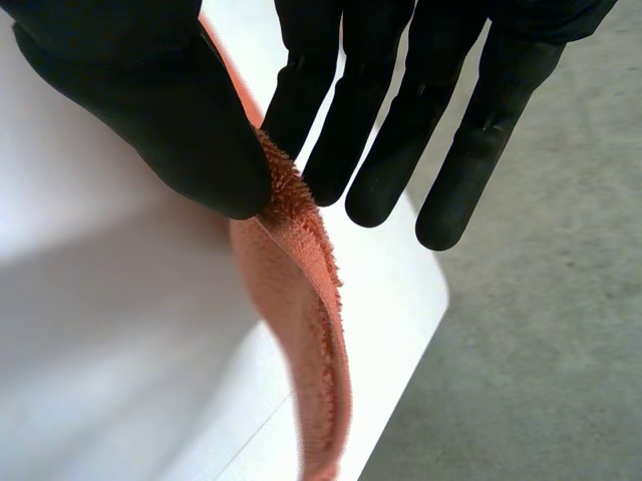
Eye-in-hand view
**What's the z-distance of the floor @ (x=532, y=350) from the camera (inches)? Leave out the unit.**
28.6

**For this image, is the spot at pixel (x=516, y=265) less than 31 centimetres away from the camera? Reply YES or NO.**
NO

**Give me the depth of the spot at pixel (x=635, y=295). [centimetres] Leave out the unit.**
61.4

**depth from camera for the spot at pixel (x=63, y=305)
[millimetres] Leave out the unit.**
257

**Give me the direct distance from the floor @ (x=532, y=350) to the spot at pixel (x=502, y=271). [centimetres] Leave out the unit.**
16.4

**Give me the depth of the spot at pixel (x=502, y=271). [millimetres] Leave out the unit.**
708

